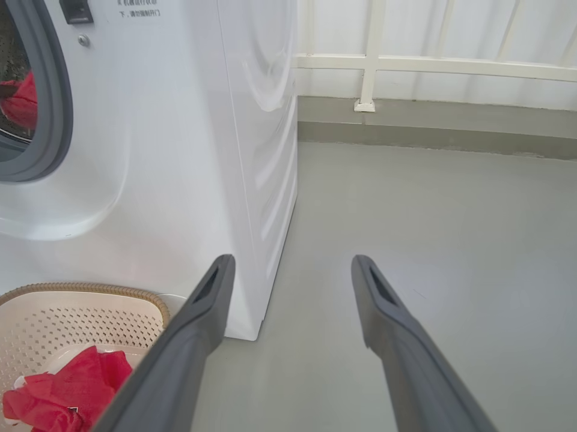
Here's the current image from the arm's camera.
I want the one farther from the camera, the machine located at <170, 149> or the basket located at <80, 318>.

The basket.

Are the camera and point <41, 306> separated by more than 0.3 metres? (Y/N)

Y.

